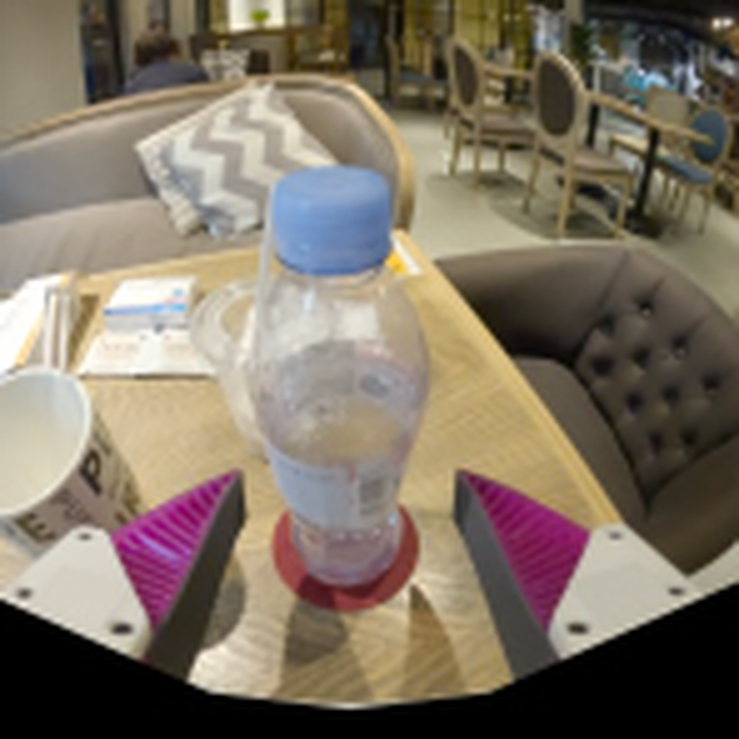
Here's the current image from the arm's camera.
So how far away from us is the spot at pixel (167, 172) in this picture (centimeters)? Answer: Maybe 104.0 centimeters.
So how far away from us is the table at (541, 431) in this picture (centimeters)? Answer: Maybe 32.6 centimeters.
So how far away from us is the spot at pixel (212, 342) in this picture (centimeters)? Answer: Maybe 23.1 centimeters.
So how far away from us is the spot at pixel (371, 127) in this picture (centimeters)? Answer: Maybe 100.2 centimeters.
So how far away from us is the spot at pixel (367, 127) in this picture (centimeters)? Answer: Maybe 102.2 centimeters.
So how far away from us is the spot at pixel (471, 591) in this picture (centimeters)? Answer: Maybe 23.3 centimeters.
